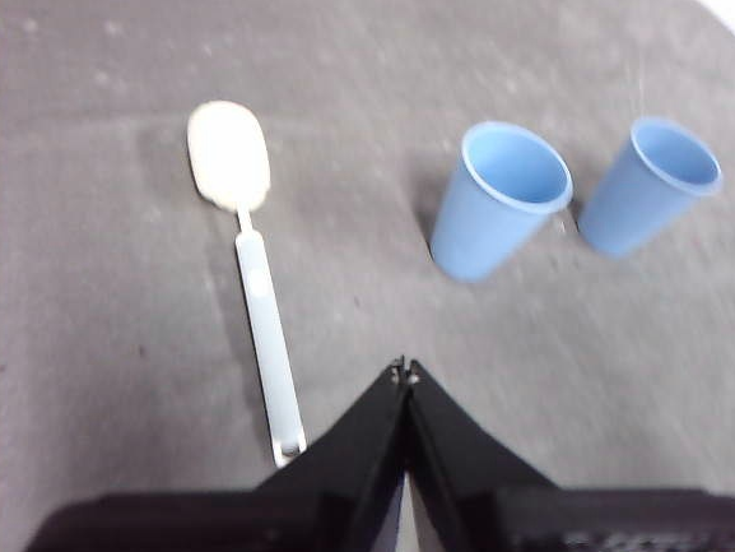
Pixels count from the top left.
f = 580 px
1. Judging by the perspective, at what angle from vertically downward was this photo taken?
38°
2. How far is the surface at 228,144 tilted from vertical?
64°
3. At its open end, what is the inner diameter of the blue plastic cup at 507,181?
2.8 inches
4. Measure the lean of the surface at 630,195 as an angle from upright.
11°
